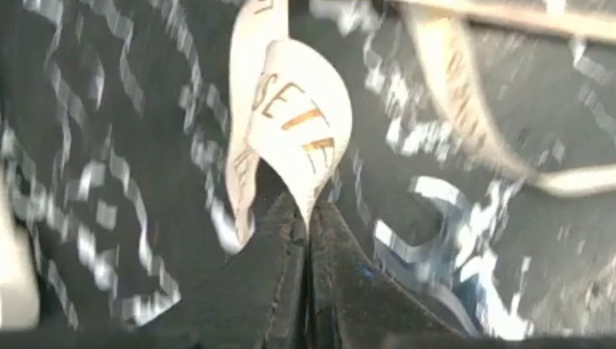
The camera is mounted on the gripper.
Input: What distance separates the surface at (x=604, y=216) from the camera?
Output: 331 millimeters.
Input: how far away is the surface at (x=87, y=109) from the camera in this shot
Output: 364 millimeters.
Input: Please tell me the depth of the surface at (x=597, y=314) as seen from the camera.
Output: 331 millimeters.
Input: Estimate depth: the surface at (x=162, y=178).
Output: 358 millimeters.
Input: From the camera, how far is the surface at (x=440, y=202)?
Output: 340 millimeters.
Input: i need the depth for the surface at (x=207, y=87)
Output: 356 millimeters.
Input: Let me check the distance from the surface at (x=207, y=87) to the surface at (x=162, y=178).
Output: 52 millimeters.
